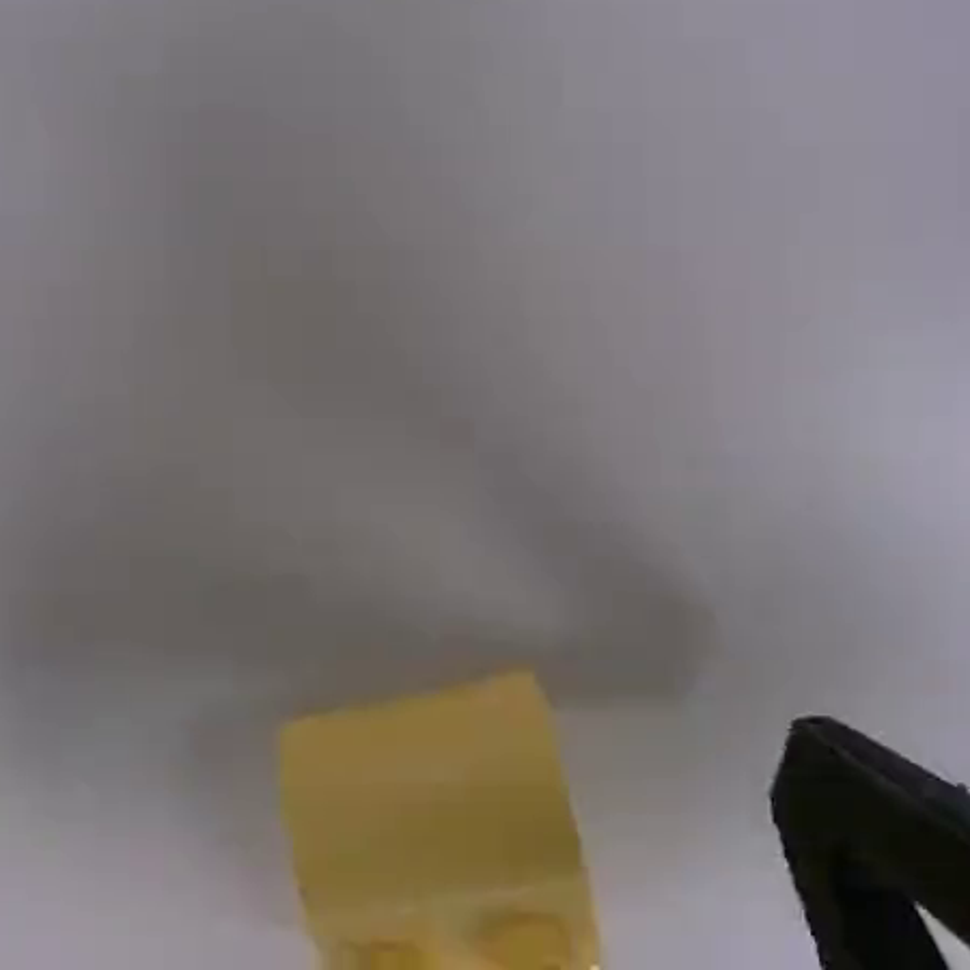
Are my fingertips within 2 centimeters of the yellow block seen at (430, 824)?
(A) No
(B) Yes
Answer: B
